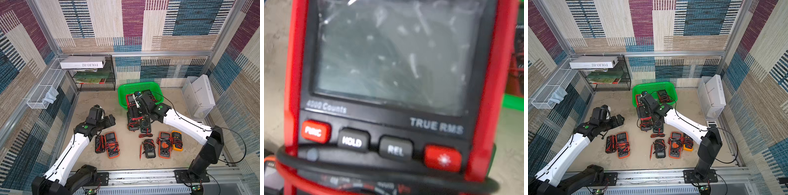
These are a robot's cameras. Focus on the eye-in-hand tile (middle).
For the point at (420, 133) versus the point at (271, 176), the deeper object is the point at (271, 176).
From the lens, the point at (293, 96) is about 7 cm away.
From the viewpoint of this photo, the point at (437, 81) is 7 cm away.
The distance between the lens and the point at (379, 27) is 7 cm.
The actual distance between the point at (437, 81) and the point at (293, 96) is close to 6 cm.
